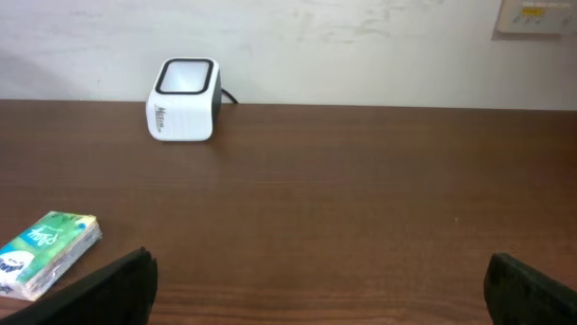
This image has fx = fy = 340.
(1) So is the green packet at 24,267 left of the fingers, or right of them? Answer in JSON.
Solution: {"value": "left"}
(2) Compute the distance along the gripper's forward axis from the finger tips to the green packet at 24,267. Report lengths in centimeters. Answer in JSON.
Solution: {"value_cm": 12.4}
